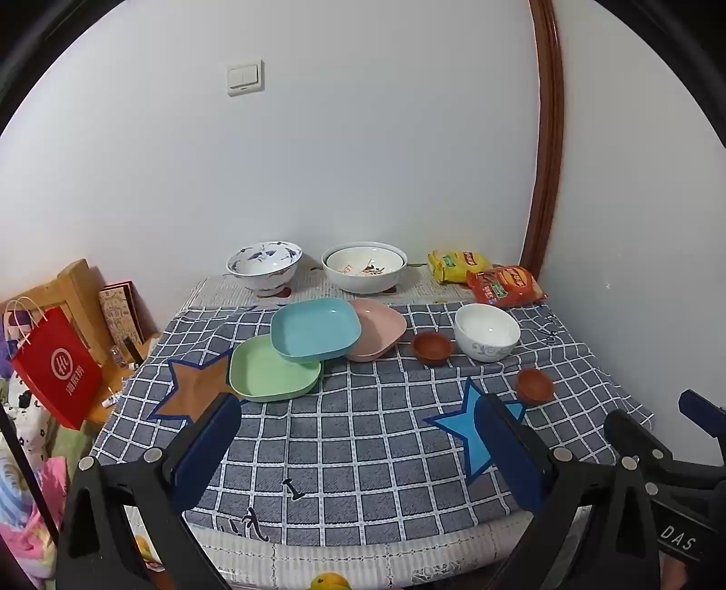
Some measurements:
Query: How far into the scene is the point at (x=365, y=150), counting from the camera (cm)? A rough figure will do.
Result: 59 cm
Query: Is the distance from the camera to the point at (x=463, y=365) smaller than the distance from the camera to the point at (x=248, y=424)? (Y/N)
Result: N
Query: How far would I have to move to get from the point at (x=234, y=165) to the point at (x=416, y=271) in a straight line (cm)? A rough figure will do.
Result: 55 cm
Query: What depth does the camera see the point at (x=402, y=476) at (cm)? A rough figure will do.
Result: 30 cm
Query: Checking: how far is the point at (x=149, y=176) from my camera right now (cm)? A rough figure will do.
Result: 52 cm
